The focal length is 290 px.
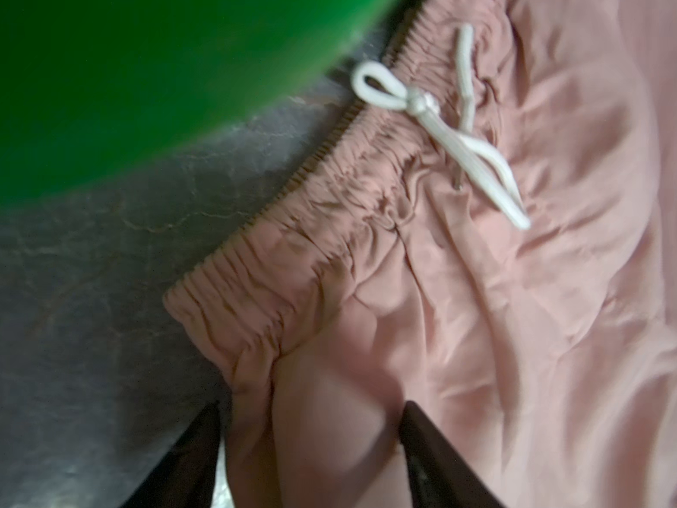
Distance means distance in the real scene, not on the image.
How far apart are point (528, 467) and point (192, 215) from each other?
0.181m

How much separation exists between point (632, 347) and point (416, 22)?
7.56 inches

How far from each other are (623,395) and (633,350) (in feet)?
0.077

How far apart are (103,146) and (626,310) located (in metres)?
0.254

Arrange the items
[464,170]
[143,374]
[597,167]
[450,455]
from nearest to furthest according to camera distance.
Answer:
[450,455] → [143,374] → [464,170] → [597,167]

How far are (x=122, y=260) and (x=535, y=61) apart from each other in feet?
0.580

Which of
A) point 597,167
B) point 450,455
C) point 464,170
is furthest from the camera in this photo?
point 597,167

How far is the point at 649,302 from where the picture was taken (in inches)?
7.03

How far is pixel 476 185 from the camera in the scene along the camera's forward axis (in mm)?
117

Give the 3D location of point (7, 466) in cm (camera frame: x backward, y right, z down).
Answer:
(-7.3, -9.3, 5.6)

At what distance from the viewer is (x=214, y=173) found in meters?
0.104

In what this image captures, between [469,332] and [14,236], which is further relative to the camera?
[469,332]

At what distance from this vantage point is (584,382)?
0.165 m

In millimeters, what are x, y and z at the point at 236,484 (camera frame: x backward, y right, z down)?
(-69, -25, 53)

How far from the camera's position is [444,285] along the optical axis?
120mm

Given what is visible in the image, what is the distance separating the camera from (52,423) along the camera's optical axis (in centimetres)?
7.9

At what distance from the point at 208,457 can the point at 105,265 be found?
63 mm

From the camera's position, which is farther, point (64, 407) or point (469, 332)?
point (469, 332)

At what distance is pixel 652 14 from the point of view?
16.4 cm

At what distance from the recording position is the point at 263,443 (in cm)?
8.5

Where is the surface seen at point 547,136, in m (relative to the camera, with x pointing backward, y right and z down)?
(-0.140, 0.092, -0.049)

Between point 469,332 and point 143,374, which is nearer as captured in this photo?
point 143,374

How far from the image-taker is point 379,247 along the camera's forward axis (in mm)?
110
